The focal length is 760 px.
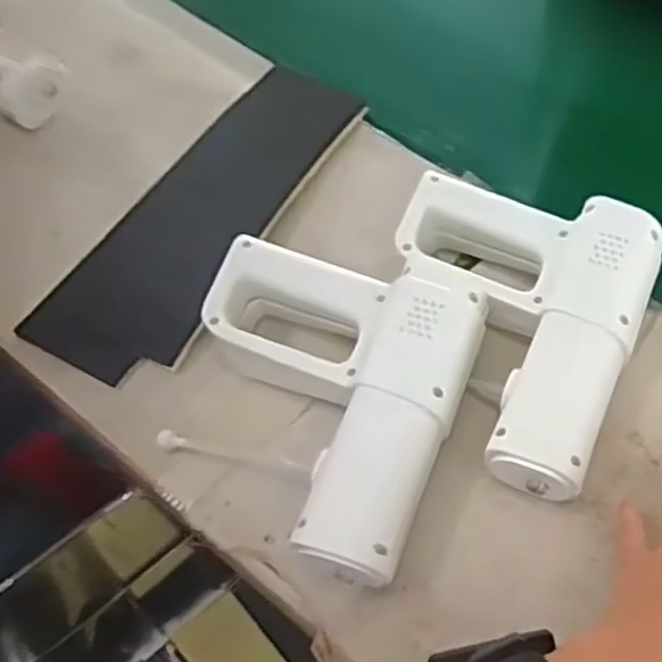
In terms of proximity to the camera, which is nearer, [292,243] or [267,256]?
[267,256]

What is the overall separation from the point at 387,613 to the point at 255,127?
449mm

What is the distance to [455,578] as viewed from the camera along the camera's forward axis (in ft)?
1.486

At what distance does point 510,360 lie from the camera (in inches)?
20.77

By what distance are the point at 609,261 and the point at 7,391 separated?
21.55 inches

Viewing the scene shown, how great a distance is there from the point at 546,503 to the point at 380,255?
24.6cm

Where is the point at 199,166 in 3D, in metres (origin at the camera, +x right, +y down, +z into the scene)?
(-0.105, -0.134, 0.703)

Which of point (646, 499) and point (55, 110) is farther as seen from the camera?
point (55, 110)

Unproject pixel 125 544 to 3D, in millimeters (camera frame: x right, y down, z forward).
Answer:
(-241, 262, 955)

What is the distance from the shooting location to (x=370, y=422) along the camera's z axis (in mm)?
469

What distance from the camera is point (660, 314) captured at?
531mm

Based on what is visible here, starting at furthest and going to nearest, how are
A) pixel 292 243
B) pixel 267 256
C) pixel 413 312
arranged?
1. pixel 292 243
2. pixel 267 256
3. pixel 413 312

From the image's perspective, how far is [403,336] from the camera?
0.488m

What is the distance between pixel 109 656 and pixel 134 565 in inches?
8.12

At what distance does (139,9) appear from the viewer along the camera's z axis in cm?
79.7

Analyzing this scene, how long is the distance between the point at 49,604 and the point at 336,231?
2.370 ft

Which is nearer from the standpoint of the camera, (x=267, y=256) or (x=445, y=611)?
(x=445, y=611)

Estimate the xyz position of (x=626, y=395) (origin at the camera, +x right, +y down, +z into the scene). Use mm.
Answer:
(206, 45, 505)

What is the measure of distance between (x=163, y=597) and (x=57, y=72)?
2.313 feet

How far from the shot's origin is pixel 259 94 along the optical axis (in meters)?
0.720

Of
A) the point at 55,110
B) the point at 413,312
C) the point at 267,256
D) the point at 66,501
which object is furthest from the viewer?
the point at 66,501

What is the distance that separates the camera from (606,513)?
461 mm

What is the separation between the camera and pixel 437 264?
528 millimetres
